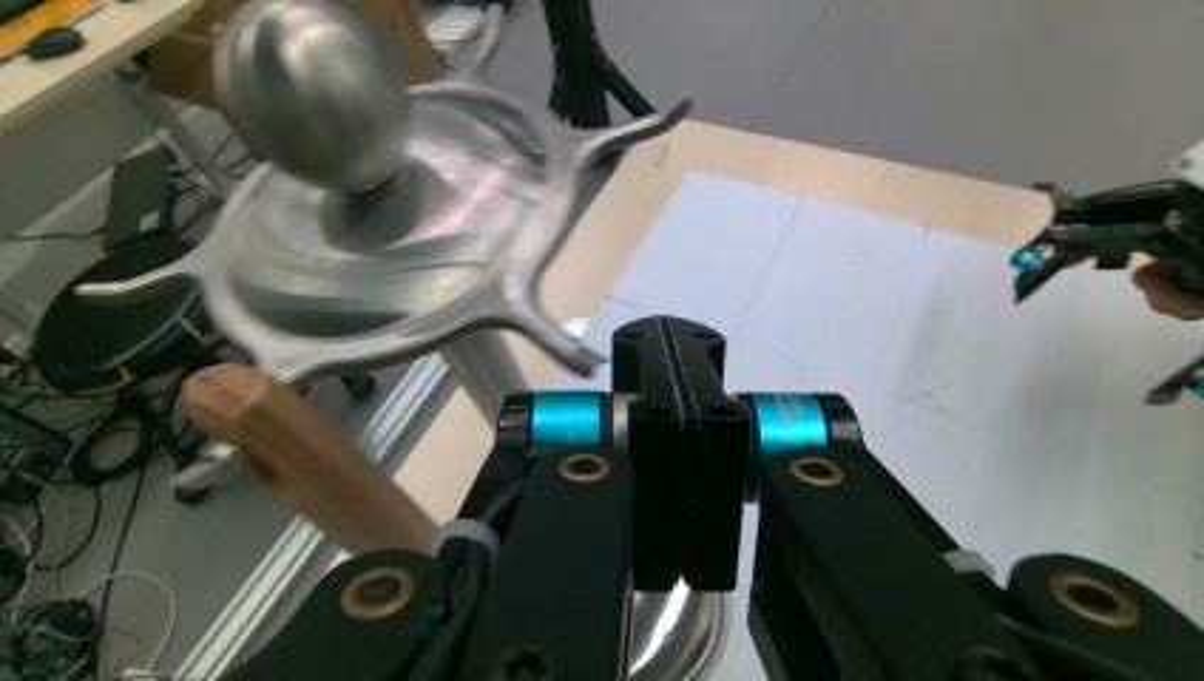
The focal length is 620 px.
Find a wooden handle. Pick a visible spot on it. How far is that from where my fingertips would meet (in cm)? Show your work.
Where the fingertips would meet: pixel (655, 380), depth ~ 11.4 cm
Wooden handle: pixel (245, 407), depth ~ 9.9 cm
Ahead = object depth - fingertip depth = 9.9 - 11.4 = -1.5 cm
Right of the fingertips ~ -6.7 cm
Down from the fingertips ~ 0.3 cm
Straight-line distance = sqrt(ahead**2 + right**2 + down**2) = sqrt((-1.5)**2 + (-6.7)**2 + 0.3**2) = 6.9 cm
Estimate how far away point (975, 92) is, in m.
1.592
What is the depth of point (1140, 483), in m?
0.440
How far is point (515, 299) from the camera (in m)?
0.111
